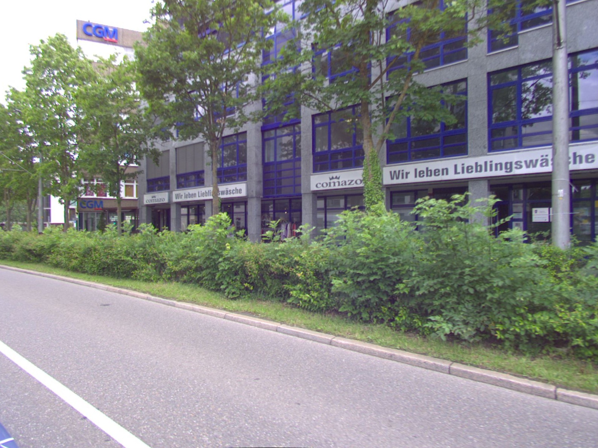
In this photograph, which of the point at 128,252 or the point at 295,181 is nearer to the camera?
the point at 128,252

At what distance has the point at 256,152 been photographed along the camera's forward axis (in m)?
20.4

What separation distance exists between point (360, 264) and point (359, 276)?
0.19 meters

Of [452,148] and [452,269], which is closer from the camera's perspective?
[452,269]

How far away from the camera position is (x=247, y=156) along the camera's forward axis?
20.6m

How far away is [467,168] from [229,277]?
10262 millimetres

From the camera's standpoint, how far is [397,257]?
17.0 ft

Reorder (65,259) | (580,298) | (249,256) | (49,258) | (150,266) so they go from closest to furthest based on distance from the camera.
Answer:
(580,298) → (249,256) → (150,266) → (65,259) → (49,258)

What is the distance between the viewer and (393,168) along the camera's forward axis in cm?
1541

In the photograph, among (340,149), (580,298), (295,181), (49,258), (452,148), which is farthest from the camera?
(295,181)

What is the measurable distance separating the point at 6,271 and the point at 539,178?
66.4 ft

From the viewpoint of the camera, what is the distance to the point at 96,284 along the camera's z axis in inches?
372

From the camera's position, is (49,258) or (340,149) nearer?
(49,258)

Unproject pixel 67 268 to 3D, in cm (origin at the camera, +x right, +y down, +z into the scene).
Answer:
(-772, 145, 1189)

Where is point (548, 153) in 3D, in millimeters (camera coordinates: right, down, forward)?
(7865, -2177, 12436)

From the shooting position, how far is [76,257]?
36.2 ft

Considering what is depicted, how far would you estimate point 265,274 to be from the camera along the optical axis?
23.4ft

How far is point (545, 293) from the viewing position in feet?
14.1

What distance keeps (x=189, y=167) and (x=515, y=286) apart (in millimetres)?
22158

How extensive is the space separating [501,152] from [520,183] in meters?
2.82

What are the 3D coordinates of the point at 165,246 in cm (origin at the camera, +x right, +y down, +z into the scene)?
(-342, 55, 930)

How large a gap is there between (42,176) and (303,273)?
28.7 metres

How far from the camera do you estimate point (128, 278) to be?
32.4 feet
